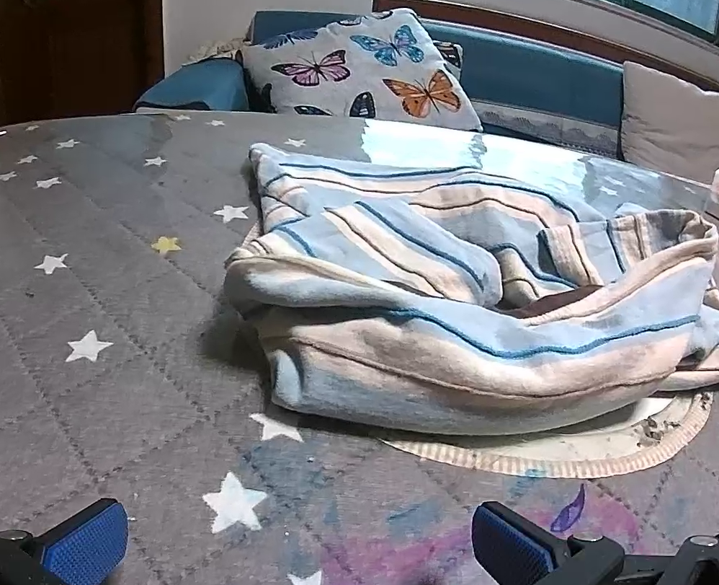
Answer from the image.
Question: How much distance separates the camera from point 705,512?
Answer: 19.1 cm

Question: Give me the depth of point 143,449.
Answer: 19.5 cm

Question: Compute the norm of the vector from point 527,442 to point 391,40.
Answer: 160.8 cm

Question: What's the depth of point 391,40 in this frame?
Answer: 157.5 cm

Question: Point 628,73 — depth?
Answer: 174.7 cm

